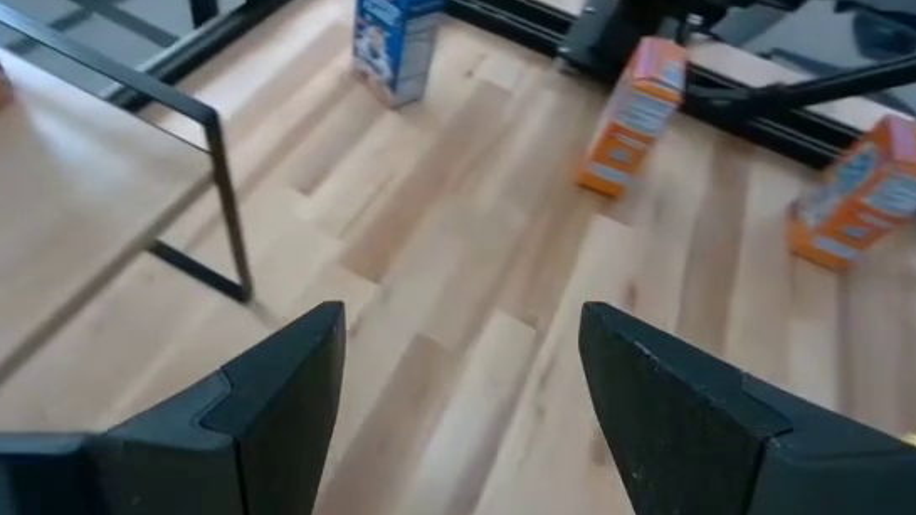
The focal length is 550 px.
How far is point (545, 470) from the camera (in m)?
0.359
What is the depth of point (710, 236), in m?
0.508
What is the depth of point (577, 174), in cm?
52.0
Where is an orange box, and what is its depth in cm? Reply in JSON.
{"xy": [646, 95], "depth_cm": 42.9}
